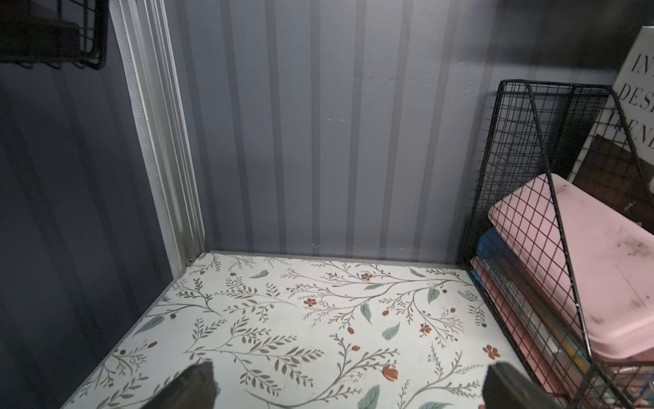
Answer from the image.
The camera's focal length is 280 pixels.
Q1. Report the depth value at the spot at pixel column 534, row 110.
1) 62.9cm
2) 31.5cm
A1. 2) 31.5cm

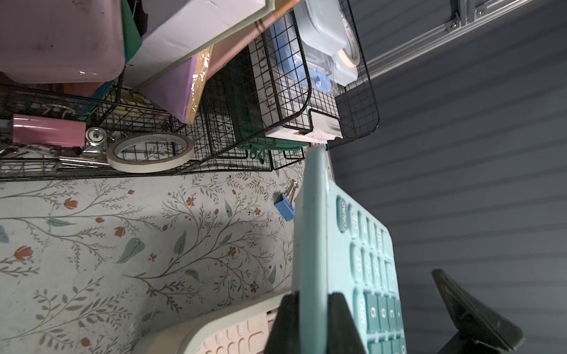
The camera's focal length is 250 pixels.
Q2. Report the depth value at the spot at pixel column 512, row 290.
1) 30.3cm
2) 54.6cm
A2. 2) 54.6cm

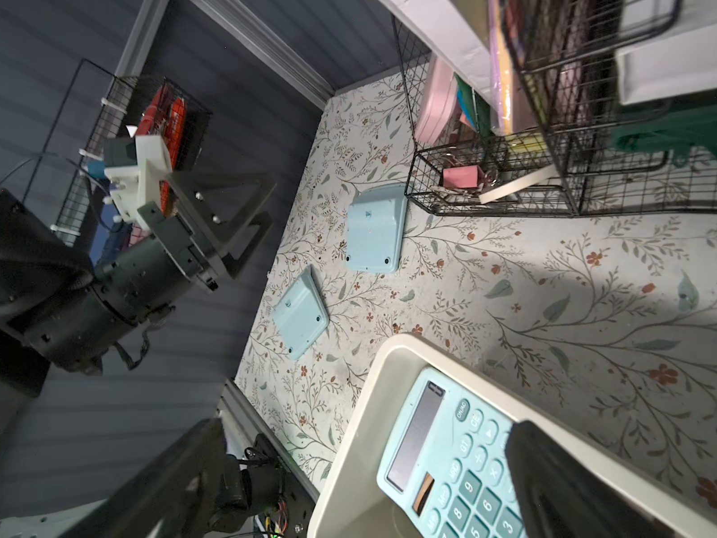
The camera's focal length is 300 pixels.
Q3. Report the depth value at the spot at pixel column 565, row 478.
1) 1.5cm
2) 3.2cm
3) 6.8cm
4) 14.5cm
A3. 3) 6.8cm

